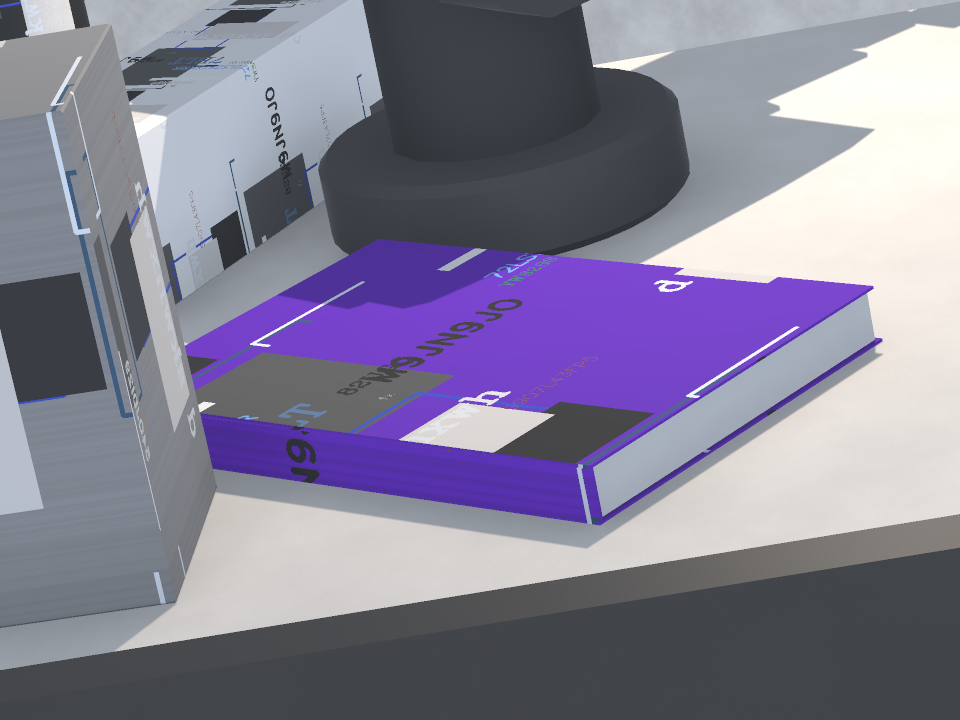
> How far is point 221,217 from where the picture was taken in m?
1.71
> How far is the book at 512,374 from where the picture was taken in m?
1.49
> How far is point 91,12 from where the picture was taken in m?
5.31
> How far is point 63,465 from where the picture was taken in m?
1.40
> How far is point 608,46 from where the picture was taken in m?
4.98
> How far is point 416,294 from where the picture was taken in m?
1.59
